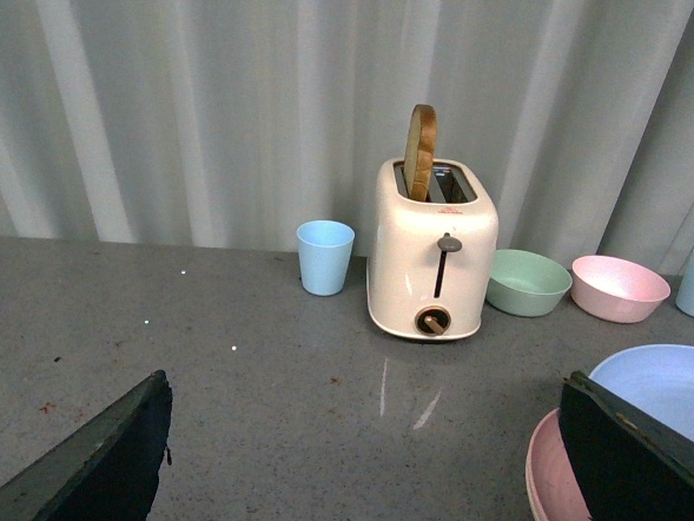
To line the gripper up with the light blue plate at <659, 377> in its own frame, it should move 11.7 inches right and 8.3 inches down.
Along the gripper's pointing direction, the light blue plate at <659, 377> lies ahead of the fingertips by 9.8 inches.
